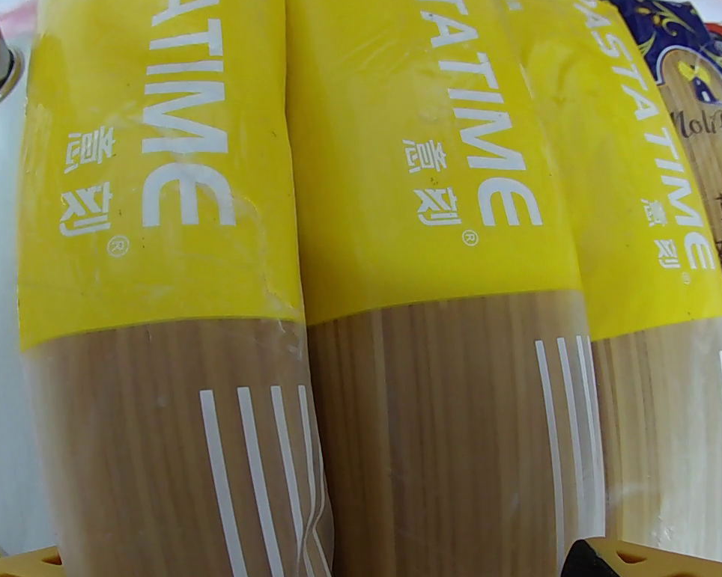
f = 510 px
**Question:** Need the closer of the surface at column 643, row 135 and the surface at column 387, row 270 to the camera. Tell me briefly.
**Answer:** The surface at column 387, row 270, I think.

**Question:** Need the closer of the surface at column 523, row 204 and the surface at column 80, row 563 to the camera. Tell me briefly.
**Answer:** The surface at column 80, row 563, I think.

**Question:** Need the closer of the surface at column 694, row 70 and the surface at column 384, row 320 to the camera. Tell me briefly.
**Answer:** The surface at column 384, row 320, I think.

**Question:** Find the distance between the surface at column 359, row 328 and the camera. Tell me briefly.
**Answer:** 102 millimeters or so.

